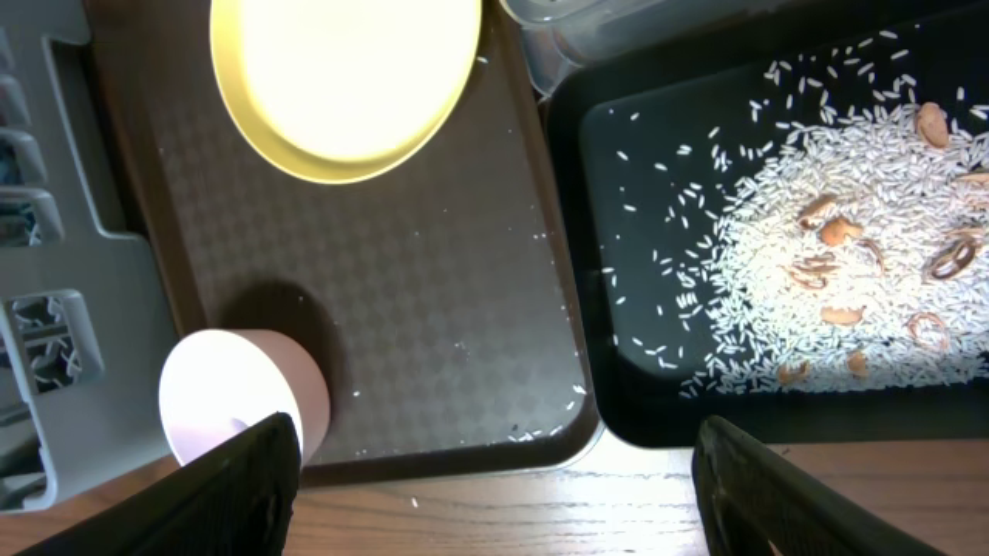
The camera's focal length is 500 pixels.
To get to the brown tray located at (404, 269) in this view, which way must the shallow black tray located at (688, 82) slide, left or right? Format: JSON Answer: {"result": "left"}
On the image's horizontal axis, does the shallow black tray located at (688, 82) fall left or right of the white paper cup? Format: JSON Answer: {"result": "right"}
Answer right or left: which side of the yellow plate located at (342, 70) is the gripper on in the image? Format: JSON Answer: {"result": "right"}
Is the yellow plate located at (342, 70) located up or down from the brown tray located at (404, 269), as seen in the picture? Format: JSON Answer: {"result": "up"}
